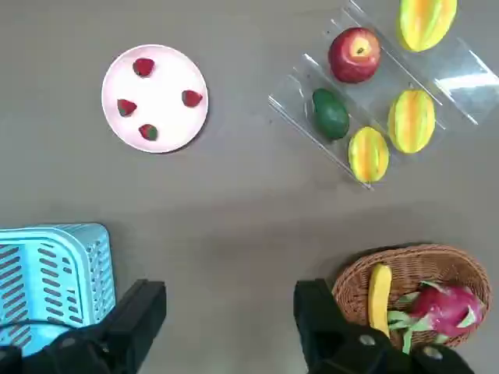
> Which of the image's two halves, left or right, should you print if you want the red apple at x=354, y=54 in the print?
Right
> If the photo were rotated 90 degrees clockwise, which would be further right: the red apple or the green fruit at x=331, y=121?
The red apple
